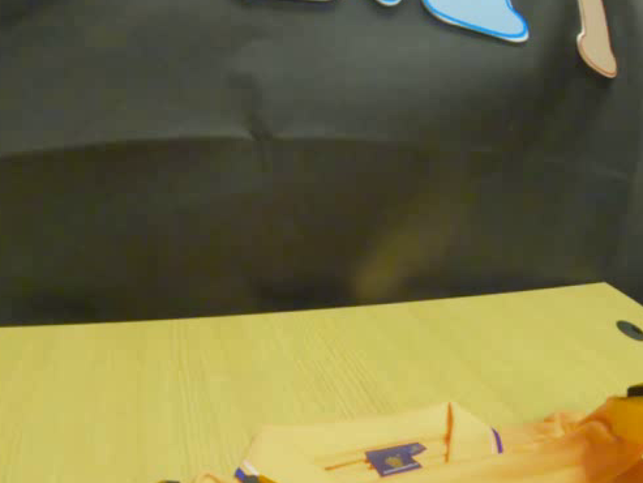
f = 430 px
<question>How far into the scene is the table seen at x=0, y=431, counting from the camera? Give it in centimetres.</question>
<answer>20</answer>
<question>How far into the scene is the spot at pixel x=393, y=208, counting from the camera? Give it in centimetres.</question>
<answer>49</answer>
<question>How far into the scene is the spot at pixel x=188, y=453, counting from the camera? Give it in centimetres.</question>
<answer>23</answer>
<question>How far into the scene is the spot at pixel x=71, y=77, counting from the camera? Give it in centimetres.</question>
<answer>35</answer>
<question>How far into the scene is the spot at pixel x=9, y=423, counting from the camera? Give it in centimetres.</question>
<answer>21</answer>
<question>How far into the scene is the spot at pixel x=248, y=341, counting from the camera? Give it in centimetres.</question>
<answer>37</answer>
